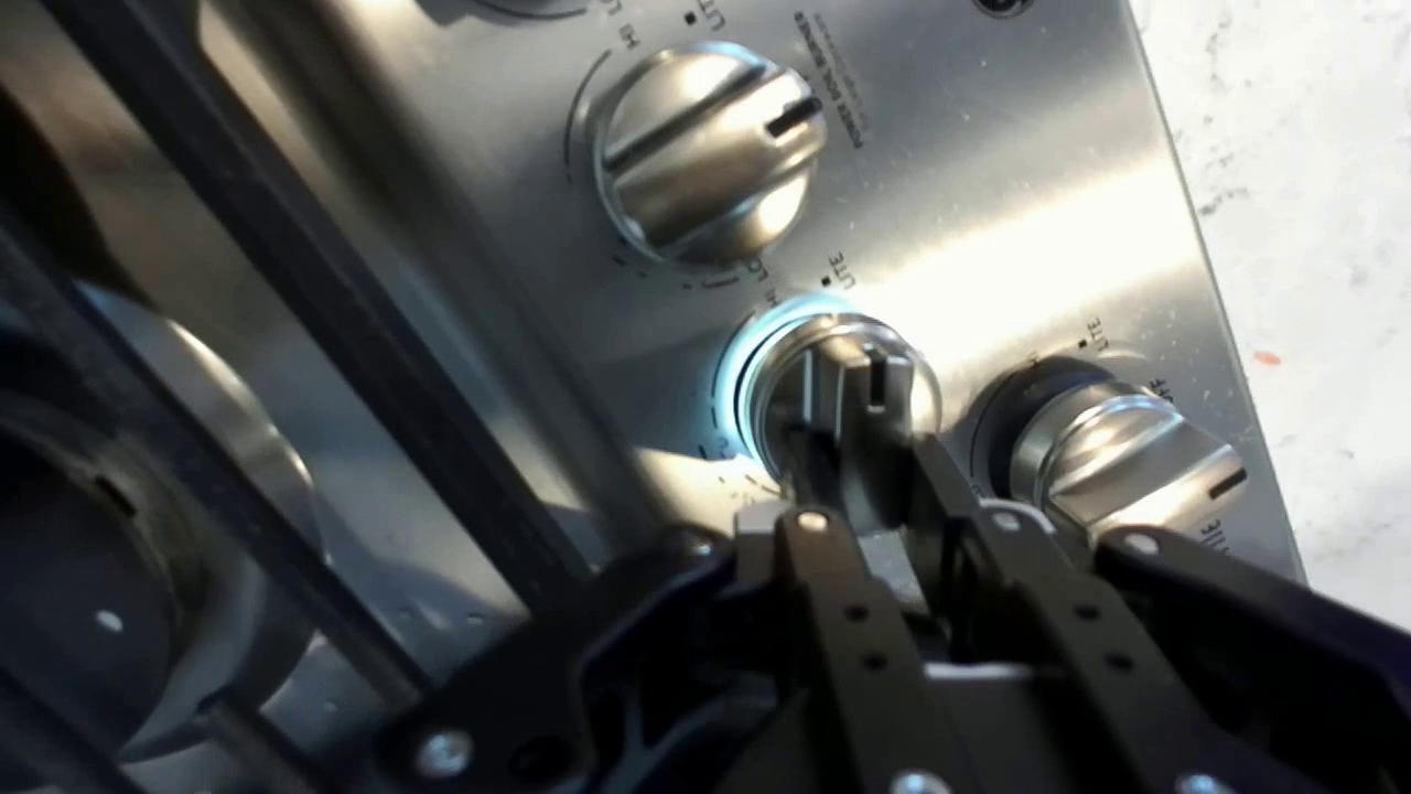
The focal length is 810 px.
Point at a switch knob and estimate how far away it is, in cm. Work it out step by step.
Position in the image: (708, 141)
Endpoints: (665, 260), (740, 47)
Size in pixels = sqrt((740 - 665)^2 + (260 - 47)^2) = 226 px
Real size: about 3.9 cm
Depth = focal length * real size / size in pixels = 810 * 3.9 / 226 = 14.0 cm
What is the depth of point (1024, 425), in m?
0.197
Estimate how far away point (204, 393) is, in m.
0.212
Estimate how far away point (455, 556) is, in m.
0.242
